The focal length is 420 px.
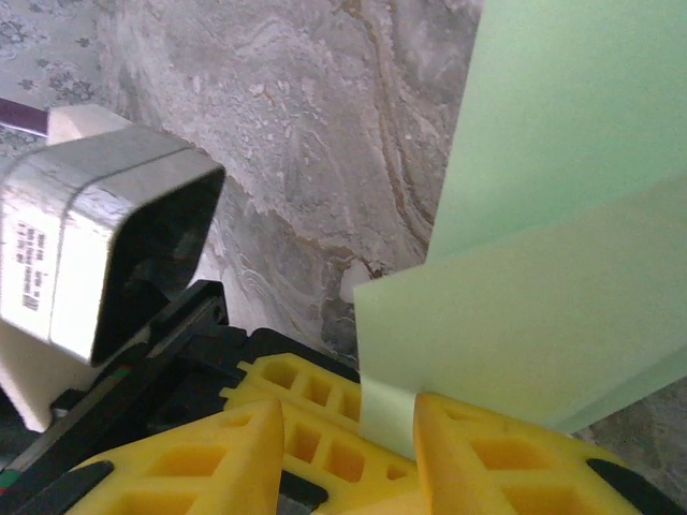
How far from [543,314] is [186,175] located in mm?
79

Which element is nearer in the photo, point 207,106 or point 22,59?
point 207,106

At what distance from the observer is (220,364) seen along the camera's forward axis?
0.409ft

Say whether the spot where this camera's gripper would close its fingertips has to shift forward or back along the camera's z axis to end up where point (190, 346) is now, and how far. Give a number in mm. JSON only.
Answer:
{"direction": "forward", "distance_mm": 35}

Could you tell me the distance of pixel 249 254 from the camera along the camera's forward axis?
21.5 centimetres

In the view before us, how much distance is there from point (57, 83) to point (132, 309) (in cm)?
58.7

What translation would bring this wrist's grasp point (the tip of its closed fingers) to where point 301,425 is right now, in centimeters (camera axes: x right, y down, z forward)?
(-1.3, 1.0, 1.9)

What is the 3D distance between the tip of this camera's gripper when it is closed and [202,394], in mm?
48

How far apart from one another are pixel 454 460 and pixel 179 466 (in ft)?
0.15

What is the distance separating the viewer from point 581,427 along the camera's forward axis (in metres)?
0.09

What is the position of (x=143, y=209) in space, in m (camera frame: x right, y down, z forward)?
(-0.038, -0.009, 0.078)

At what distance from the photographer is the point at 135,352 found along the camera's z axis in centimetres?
12.9

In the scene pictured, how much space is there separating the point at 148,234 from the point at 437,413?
0.07 metres

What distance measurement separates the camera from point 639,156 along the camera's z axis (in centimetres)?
7.4

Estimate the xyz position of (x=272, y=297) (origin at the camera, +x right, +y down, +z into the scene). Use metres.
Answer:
(-0.035, 0.019, 0.200)

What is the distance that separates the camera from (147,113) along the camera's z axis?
1.152ft

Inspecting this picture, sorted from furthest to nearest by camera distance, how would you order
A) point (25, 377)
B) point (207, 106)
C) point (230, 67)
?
point (207, 106) > point (230, 67) > point (25, 377)

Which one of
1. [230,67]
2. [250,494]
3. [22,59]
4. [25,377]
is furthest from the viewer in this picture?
[22,59]

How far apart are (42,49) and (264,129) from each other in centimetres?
51.0

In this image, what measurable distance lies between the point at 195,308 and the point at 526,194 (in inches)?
4.72

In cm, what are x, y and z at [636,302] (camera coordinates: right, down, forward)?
(5.2, 0.8, 7.4)

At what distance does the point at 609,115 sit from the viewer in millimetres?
77

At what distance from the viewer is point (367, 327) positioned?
0.10 metres

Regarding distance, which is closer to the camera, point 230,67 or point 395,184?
point 395,184

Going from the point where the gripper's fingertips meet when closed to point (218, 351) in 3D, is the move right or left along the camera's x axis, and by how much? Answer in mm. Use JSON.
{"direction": "left", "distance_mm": 40}

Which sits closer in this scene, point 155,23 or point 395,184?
point 395,184

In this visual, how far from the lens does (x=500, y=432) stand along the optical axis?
7.1cm
